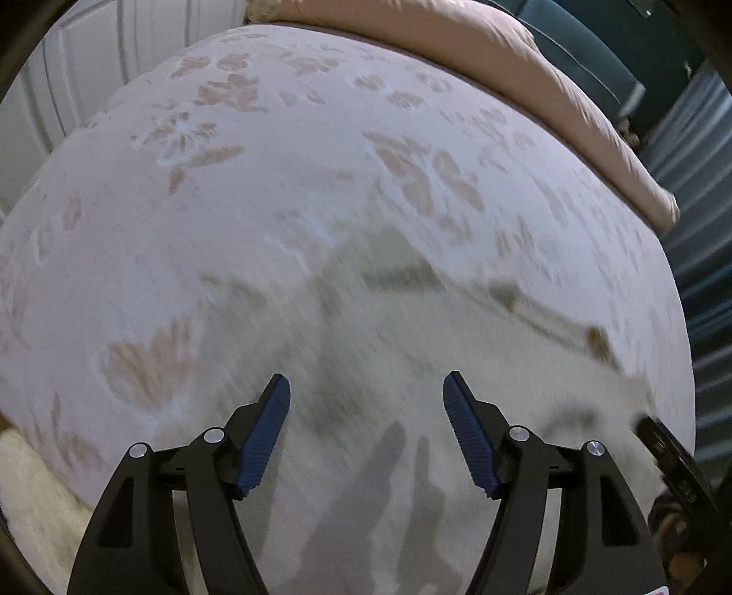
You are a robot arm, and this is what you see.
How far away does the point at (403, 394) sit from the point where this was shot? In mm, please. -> 172 millimeters.
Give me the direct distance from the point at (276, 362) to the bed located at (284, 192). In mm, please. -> 134 millimeters.
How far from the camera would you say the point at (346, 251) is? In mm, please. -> 202 millimeters.
